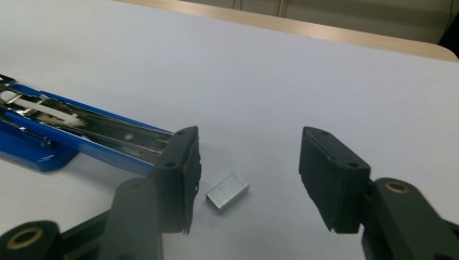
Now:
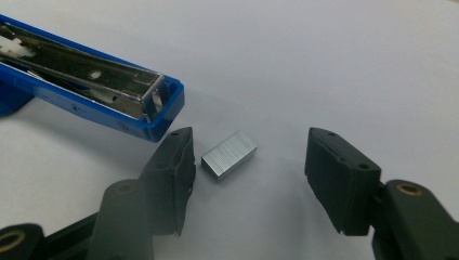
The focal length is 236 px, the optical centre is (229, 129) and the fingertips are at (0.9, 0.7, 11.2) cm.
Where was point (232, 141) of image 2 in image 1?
[229, 181]
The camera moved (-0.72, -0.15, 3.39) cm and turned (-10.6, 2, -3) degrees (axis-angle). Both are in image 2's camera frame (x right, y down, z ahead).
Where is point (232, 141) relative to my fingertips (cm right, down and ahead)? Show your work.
Same point in image 1: (229, 181)
Lens distortion: small
Corrected for the turn = (229, 181) rotated by (10.6, -2, 3) degrees = (219, 136)
Shift in x = 219 - 232 = -13 px
Pixels from centre = 219 - 229 = -10 px
Depth = (focal length · move right - pixels from centre · move ahead) / shift = (236 · (-0.72) - (-10) · 3.39) / (-13) = (-169.92 - (-33.9)) / (-13) = -136.02 / (-13) = 10.5 cm
Right of the camera = (x - centre x) · depth / focal length = (232 - 229) · 10.5 / 236 = 0.1 cm
Down from the camera = (y - centre y) · depth / focal length = (141 - 129) · 10.5 / 236 = 0.5 cm
Offset = (right, down, depth) - fingertips = (0.1, 0.5, 10.5) - (0.9, 0.7, 11.2) = (-0.8, -0.2, -0.7) cm
Between the fingers? yes
